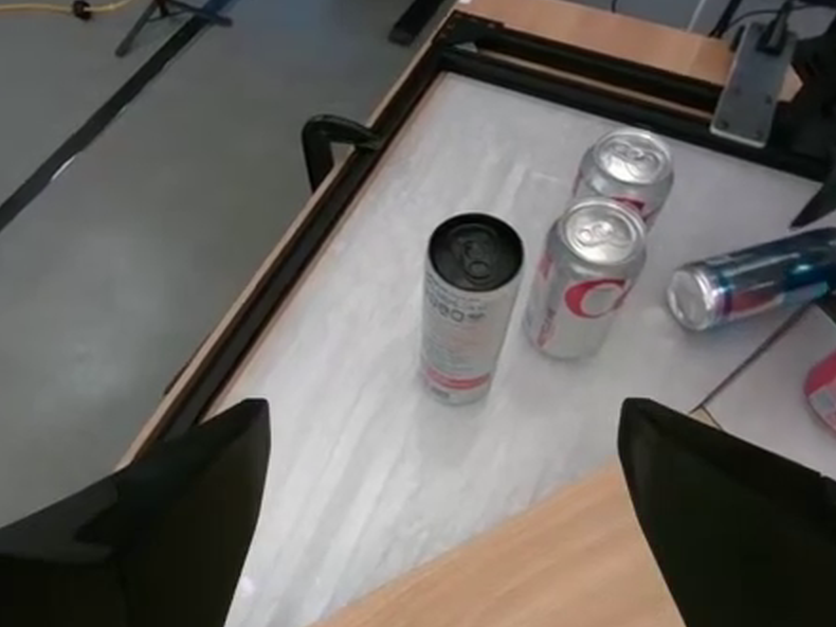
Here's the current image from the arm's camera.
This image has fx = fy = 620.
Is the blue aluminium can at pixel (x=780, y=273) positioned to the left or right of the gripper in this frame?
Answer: That's right.
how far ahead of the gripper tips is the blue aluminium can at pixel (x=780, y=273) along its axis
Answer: Estimated 0.340 m.
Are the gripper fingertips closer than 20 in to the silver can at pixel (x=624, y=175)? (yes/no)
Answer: Yes.
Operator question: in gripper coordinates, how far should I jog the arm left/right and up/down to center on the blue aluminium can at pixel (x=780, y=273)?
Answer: The gripper should go 0.284 m to the right and 0.069 m down.
